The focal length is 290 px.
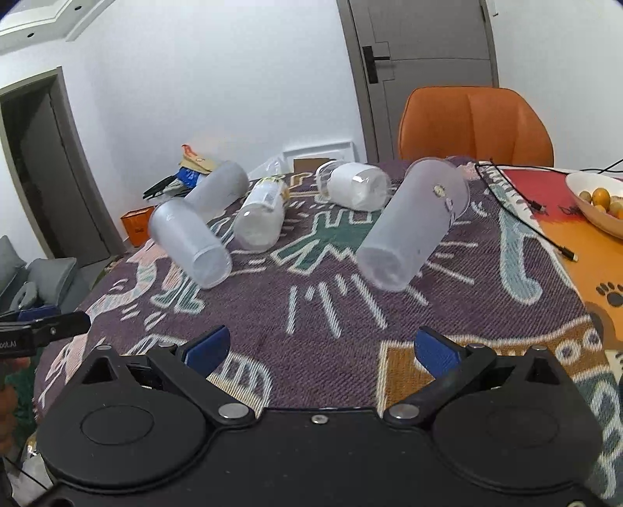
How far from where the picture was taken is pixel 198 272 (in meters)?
0.309

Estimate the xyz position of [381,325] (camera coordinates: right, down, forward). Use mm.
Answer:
(50, 52, 227)

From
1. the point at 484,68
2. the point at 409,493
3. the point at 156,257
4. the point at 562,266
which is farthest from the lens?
the point at 484,68

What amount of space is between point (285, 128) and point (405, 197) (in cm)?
165.2

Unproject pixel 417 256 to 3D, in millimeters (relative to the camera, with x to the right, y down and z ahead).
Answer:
(87, -4, 245)

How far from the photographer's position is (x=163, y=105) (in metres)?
1.680

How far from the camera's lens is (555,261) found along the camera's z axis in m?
0.214

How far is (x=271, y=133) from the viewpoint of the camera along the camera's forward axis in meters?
1.728

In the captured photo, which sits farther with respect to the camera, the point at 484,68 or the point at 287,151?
the point at 287,151

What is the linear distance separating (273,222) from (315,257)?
0.073 meters

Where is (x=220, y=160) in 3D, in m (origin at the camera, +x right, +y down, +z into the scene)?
(-0.699, -0.715, 1.897)

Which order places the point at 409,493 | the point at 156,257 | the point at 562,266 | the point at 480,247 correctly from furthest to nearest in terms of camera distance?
the point at 156,257
the point at 480,247
the point at 562,266
the point at 409,493

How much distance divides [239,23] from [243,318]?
189.2 cm

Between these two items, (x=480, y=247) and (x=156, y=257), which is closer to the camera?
(x=480, y=247)

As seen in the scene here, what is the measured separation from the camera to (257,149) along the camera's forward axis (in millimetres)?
1814

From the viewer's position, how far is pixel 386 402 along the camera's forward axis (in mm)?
169

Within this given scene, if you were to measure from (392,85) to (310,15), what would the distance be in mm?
646

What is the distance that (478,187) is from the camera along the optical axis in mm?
386

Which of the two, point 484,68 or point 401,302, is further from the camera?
point 484,68

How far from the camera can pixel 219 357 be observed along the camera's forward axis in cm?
11.1

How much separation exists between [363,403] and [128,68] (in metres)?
2.529

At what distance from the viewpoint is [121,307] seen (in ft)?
1.059

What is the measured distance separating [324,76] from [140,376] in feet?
5.794
